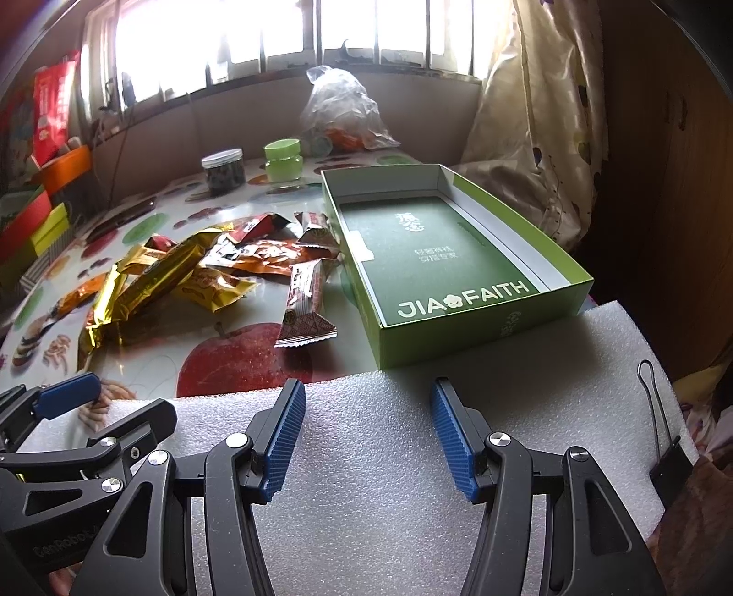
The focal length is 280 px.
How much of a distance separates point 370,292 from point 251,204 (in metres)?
0.273

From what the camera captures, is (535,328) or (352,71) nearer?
(535,328)

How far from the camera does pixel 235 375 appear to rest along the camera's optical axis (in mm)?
141

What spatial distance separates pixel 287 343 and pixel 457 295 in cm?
11.2

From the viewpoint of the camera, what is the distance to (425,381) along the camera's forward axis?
0.432 feet

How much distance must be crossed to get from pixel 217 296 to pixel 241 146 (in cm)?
59.0

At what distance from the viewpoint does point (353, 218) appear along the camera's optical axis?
26.6 cm

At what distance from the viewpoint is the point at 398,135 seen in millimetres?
626

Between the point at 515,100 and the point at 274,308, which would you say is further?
the point at 515,100

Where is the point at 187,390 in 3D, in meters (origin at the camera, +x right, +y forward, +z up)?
(-0.101, 0.132, -0.044)

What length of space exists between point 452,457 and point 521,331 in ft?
0.321

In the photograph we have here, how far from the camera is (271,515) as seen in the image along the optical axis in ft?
0.281

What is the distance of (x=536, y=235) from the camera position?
0.608 feet

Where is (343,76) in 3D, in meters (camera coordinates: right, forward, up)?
(-0.043, 0.395, 0.447)

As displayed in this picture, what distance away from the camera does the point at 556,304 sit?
13.9cm

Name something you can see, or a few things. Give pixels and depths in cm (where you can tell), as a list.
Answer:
- red-and-white bar (305, 300): 15.5 cm
- open green box (440, 257): 21.4 cm
- binder clip (669, 463)

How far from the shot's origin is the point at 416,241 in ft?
0.758

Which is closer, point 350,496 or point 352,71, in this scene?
point 350,496
